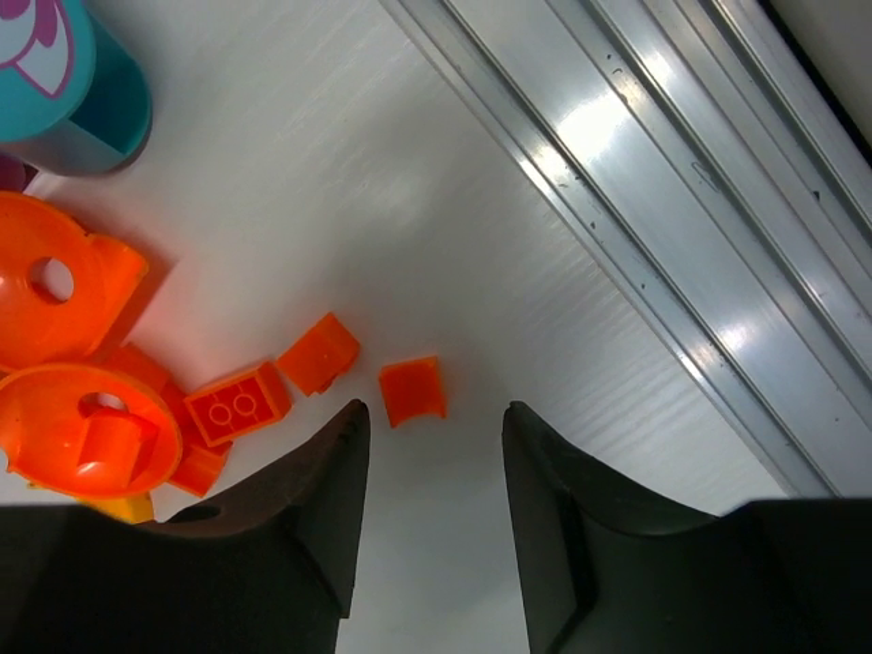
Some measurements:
Q: After swapping the small orange cube at (413, 394) with the small orange brick at (250, 401), is the small orange brick at (250, 401) on the right or left side of the small orange cube at (413, 394), as seen by the camera?
A: right
Q: To separate the small orange cube at (413, 394) from the small orange brick at (250, 401) by inserting the gripper between them, on which side of the small orange brick at (250, 401) does it enter in the image, right or left?
A: right
